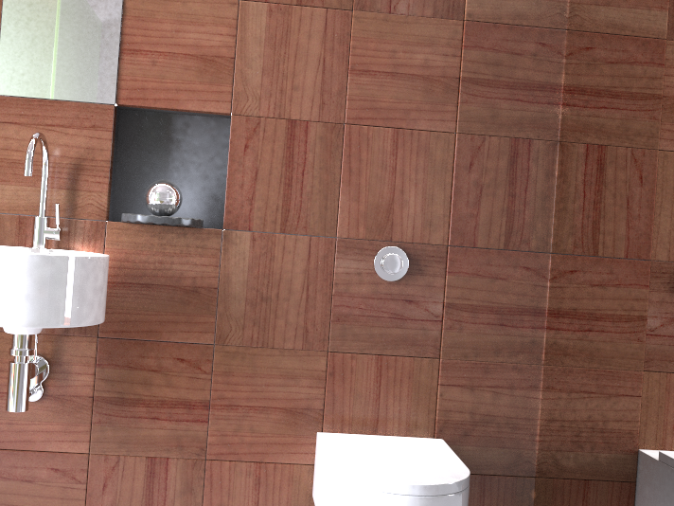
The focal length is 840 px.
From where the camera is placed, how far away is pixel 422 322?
7.77 feet

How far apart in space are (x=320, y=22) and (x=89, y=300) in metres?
0.99

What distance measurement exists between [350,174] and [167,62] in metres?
0.59

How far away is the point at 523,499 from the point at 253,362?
2.81ft

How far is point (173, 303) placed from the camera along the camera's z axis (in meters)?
2.30

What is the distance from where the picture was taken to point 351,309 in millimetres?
2346

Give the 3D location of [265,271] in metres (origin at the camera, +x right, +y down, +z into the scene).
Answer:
(-0.20, 0.05, 2.32)

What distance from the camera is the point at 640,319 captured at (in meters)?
1.84

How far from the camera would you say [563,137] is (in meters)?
2.36

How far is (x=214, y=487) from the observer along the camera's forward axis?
7.62 feet

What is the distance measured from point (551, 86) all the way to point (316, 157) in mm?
698

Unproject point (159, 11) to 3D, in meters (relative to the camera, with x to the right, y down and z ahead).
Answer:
(-0.49, -0.66, 2.27)

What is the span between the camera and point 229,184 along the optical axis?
2.31m

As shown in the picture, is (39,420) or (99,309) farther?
(39,420)

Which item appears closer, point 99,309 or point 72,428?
point 99,309

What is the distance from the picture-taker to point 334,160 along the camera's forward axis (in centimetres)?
234

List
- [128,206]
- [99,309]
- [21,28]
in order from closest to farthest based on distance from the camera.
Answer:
[99,309] → [21,28] → [128,206]

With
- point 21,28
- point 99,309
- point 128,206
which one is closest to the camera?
point 99,309

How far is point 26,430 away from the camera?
2263mm

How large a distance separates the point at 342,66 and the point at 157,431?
1128 mm

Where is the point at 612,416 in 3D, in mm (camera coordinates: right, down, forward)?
(629, 372, 1943)

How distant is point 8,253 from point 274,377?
0.81m

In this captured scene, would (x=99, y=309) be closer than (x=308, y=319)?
Yes
